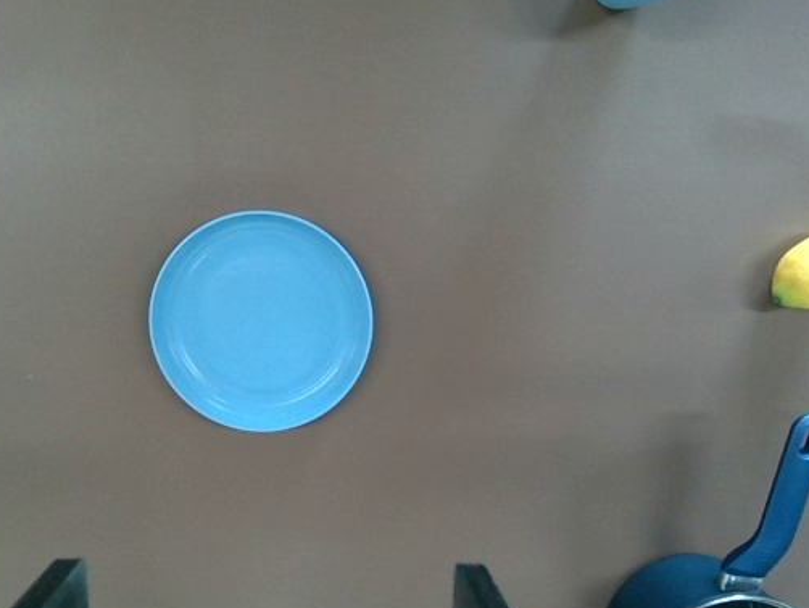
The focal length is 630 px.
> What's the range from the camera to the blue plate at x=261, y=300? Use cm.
About 56.4 centimeters
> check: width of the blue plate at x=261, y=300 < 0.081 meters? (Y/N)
N
